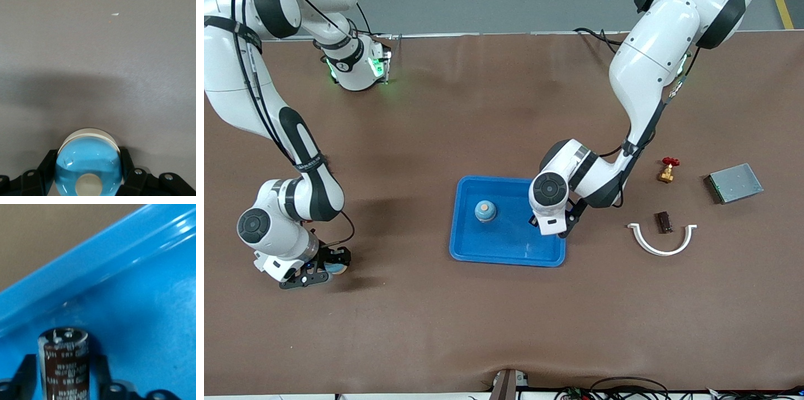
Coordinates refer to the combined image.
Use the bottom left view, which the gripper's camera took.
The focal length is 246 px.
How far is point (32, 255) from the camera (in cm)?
15.3
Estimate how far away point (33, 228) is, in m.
0.149
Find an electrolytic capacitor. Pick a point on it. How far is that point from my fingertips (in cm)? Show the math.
Where the fingertips would meet: at (65, 377), depth ~ 16.4 cm
Electrolytic capacitor: at (64, 372), depth ~ 13.1 cm
Ahead = object depth - fingertip depth = 13.1 - 16.4 = -3.3 cm
Right of the fingertips ~ 0.2 cm
Down from the fingertips ~ -1.5 cm
Straight-line distance = sqrt(ahead**2 + right**2 + down**2) = sqrt((-3.3)**2 + 0.2**2 + (-1.5)**2) = 3.6 cm
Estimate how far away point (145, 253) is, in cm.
13.4
